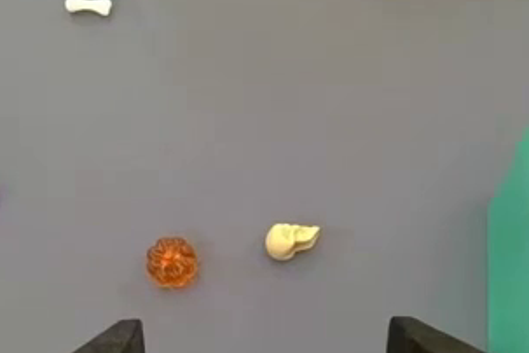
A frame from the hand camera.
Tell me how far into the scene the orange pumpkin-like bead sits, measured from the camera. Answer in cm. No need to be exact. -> 26cm
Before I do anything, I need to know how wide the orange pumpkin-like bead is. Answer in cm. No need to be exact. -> 2cm
